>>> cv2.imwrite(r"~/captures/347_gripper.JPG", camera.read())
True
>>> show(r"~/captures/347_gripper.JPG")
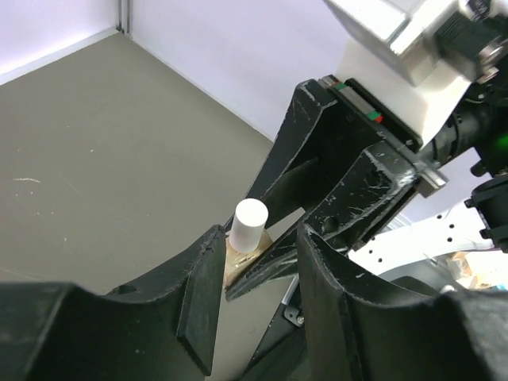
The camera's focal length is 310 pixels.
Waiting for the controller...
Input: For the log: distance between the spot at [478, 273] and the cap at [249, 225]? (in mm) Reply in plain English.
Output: I'd say 795 millimeters.
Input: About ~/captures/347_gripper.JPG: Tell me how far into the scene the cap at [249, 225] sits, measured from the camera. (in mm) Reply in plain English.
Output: Maybe 145 millimeters.
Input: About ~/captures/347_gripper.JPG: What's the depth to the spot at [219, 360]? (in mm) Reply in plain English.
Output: Around 509 millimeters.
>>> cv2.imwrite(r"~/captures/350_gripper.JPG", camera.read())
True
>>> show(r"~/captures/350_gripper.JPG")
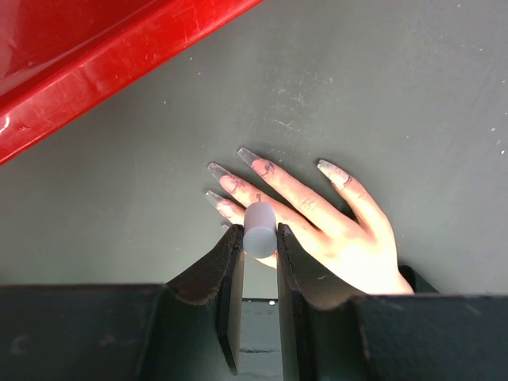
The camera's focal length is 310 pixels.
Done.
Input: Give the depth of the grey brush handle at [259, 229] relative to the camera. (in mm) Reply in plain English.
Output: The grey brush handle at [259, 229] sits about 132 millimeters away.
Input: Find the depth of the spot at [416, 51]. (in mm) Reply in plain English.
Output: About 205 millimeters from the camera.
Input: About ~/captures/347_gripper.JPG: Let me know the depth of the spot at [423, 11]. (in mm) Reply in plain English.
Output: The depth is 92 millimeters.
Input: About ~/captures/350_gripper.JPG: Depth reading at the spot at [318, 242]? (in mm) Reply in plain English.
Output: About 221 millimeters from the camera.
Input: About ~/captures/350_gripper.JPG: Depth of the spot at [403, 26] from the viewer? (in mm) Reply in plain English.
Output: Around 194 millimeters.
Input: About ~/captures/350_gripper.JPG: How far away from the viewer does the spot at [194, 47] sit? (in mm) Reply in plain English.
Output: Approximately 170 millimeters.
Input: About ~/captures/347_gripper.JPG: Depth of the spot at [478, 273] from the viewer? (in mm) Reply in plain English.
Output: About 719 millimeters from the camera.
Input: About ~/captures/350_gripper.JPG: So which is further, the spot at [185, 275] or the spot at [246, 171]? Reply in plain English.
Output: Farther: the spot at [246, 171]
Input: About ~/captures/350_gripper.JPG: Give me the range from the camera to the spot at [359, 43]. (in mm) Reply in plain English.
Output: I'd estimate 192 millimeters.
